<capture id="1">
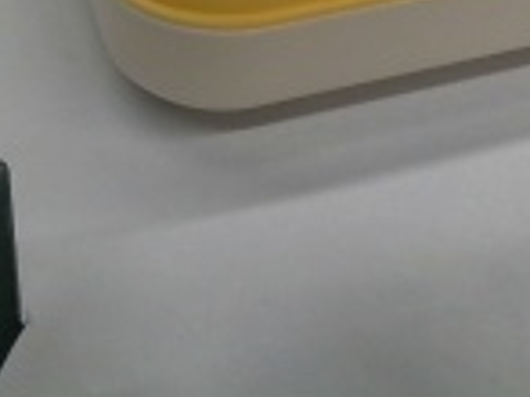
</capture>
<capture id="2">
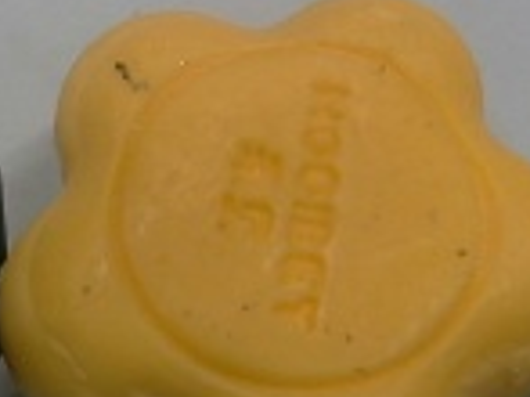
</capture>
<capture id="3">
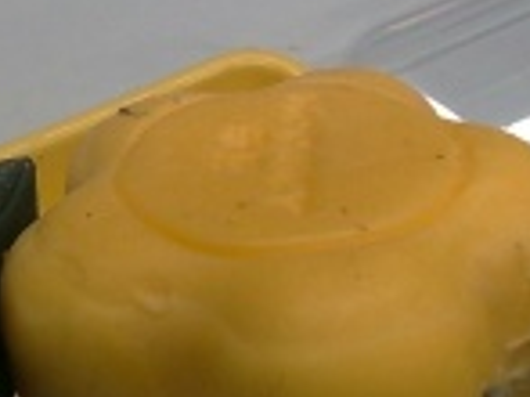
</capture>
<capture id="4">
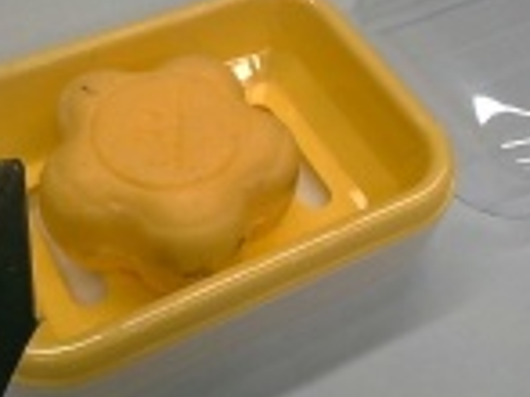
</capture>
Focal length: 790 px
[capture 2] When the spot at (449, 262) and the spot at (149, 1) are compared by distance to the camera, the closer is the spot at (449, 262).
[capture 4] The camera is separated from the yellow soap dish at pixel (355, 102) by 22.9 centimeters.
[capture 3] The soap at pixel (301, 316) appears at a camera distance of 6.7 centimeters.
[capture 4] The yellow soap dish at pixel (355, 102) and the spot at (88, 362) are 10.9 centimeters apart.
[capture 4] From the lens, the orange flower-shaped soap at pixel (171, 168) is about 18.2 centimeters away.
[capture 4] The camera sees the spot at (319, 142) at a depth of 23.9 centimeters.
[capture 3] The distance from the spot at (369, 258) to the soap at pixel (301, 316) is 0.8 centimeters.
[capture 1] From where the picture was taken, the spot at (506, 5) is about 14.1 centimeters away.
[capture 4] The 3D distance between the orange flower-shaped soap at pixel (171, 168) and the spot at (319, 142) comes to 6.9 centimeters.
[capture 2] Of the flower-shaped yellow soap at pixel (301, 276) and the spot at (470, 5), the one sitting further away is the spot at (470, 5).
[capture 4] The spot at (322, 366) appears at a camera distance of 20.8 centimeters.
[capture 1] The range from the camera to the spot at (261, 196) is 14.0 centimeters.
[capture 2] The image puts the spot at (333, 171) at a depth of 8.2 centimeters.
